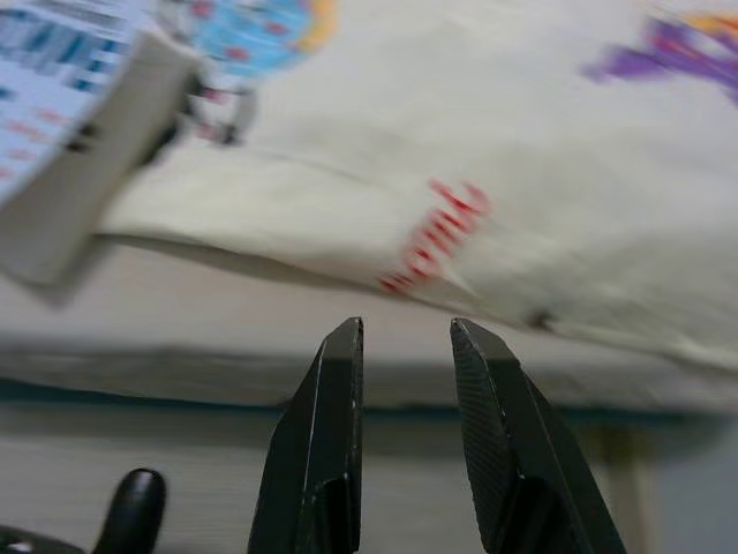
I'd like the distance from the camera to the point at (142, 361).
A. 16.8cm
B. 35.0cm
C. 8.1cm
B
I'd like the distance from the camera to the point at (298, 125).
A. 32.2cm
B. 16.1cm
A
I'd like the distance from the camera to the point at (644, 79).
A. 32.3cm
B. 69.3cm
A
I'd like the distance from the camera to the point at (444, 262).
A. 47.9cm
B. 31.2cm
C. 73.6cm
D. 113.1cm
B
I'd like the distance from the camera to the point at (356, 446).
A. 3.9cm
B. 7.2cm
B
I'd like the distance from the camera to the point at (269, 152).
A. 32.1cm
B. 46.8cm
A
